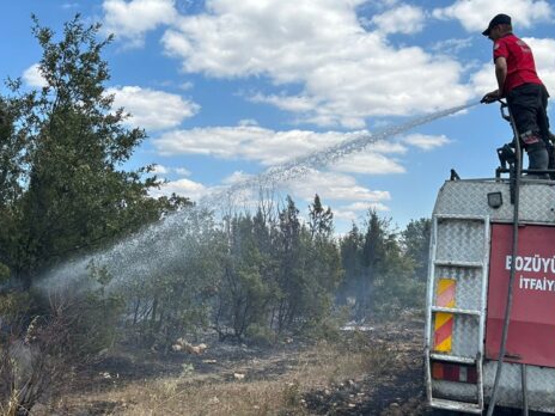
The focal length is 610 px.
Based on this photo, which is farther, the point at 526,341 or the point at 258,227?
the point at 258,227

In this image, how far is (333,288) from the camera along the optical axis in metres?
22.7

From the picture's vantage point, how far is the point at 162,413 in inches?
275

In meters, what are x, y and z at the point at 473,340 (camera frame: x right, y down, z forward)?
(1.63, 1.10, 5.13)

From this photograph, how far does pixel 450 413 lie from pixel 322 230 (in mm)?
18668

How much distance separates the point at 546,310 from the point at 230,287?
43.9ft

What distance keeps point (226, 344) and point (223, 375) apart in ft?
16.4

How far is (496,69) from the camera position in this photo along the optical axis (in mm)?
6181

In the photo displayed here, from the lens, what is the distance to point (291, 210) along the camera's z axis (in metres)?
22.7

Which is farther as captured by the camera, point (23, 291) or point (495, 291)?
point (23, 291)

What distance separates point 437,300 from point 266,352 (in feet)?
38.4

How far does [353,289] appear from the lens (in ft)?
95.5

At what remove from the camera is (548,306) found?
16.7ft

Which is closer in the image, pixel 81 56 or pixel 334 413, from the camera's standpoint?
pixel 334 413

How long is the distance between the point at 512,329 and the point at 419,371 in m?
7.15

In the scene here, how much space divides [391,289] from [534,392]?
23.9 m

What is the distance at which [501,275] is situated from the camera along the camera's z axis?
5.19 meters

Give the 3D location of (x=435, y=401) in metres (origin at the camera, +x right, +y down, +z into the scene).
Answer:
(1.33, 1.62, 5.15)

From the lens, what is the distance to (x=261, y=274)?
62.0 feet

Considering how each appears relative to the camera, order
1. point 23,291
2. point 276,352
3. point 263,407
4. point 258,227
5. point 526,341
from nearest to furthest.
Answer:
1. point 526,341
2. point 263,407
3. point 23,291
4. point 276,352
5. point 258,227

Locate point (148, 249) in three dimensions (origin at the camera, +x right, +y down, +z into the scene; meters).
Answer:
(-2.60, 0.83, 12.28)

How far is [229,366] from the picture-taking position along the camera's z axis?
13662 mm

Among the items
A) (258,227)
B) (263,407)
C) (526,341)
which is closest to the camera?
(526,341)
